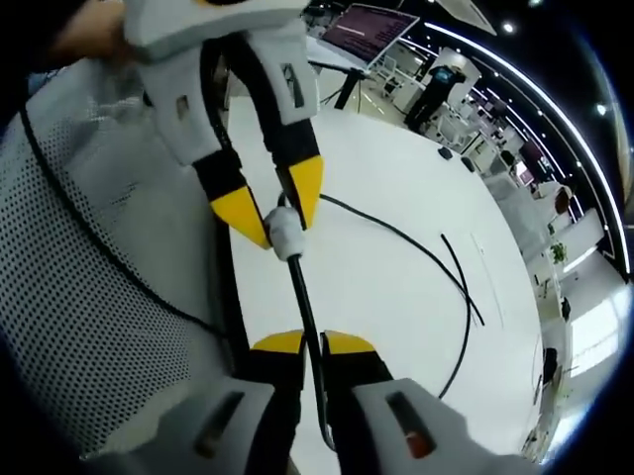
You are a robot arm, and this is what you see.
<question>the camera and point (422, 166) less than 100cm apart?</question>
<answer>yes</answer>
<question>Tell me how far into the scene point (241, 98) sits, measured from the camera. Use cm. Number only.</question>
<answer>39.8</answer>
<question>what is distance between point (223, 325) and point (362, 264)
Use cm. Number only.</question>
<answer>19.3</answer>
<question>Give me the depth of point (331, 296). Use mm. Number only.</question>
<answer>243</answer>
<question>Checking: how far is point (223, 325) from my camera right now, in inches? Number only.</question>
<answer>7.7</answer>
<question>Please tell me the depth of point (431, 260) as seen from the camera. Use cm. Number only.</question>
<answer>34.3</answer>
